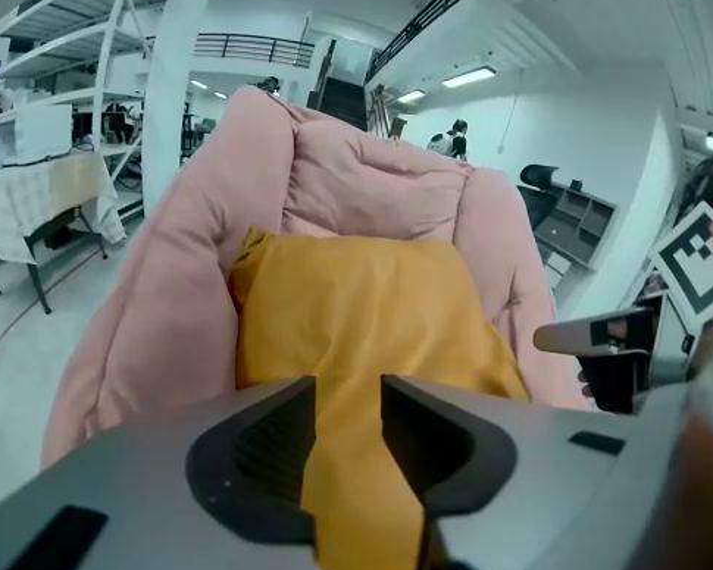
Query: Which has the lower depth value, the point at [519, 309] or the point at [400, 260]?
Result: the point at [400, 260]
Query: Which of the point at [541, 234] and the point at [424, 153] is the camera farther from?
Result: the point at [541, 234]
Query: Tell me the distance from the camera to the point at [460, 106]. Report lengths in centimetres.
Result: around 326.8 centimetres
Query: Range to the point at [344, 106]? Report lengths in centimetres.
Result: around 458.5 centimetres
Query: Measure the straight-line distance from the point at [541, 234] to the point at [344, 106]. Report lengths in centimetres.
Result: around 523.2 centimetres
